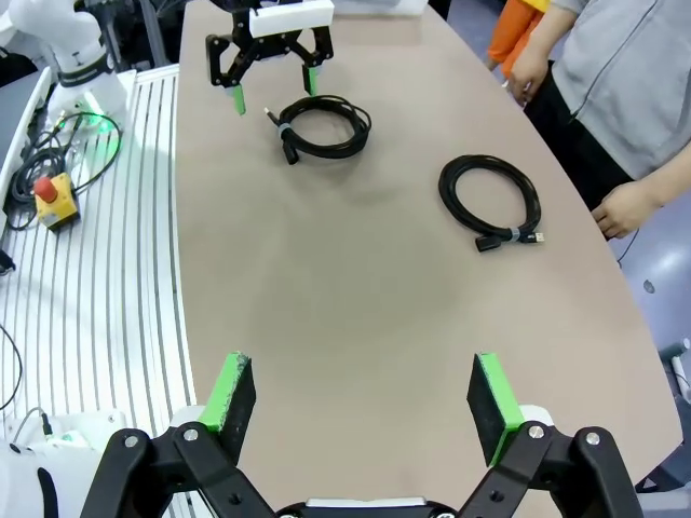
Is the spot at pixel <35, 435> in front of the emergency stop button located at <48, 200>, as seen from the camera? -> Yes
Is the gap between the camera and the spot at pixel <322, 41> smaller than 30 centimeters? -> No
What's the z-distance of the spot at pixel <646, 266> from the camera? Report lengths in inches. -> About 63.9 inches
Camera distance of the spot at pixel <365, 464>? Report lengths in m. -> About 0.350 meters
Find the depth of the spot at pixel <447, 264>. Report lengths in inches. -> About 18.2 inches
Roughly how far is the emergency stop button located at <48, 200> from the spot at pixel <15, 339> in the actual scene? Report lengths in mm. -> About 255 millimeters
